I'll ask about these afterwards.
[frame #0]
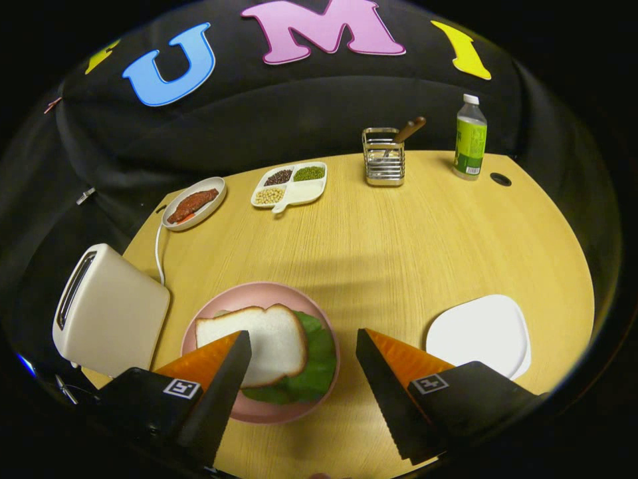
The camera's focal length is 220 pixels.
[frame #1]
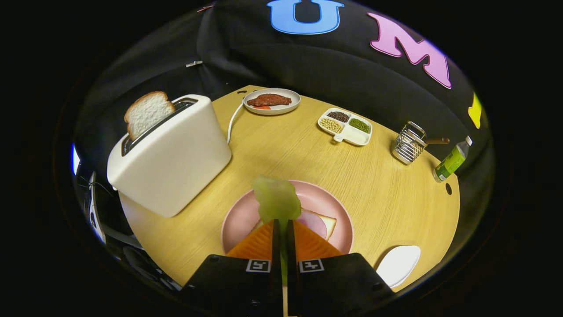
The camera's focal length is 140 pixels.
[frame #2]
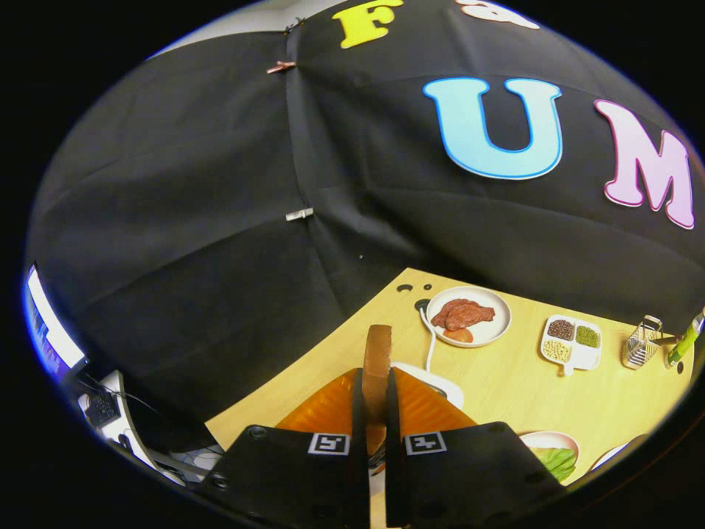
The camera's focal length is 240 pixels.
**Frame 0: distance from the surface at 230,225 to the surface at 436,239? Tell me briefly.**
Best guess: 0.379 m.

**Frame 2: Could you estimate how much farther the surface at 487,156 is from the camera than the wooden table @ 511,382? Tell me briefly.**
About 0.139 m further away.

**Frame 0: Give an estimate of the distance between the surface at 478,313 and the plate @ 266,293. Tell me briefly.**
It's about 0.265 m.

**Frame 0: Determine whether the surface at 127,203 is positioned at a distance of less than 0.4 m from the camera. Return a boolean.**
false

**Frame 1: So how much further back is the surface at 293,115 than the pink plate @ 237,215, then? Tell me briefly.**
0.233 m behind.

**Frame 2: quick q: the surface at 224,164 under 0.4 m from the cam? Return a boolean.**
false

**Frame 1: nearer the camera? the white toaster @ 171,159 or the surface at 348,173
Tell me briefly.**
Pretty sure it's the white toaster @ 171,159.

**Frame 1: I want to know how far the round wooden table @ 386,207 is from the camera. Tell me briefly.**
That's 0.237 m.

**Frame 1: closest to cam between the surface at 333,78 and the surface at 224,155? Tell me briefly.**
That would be the surface at 224,155.

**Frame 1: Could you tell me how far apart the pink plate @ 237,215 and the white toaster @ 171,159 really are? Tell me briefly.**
approx 0.144 m

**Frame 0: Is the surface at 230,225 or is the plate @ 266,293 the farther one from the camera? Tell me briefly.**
The surface at 230,225 lies farther out.

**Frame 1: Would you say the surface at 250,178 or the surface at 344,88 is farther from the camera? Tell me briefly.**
The surface at 344,88.

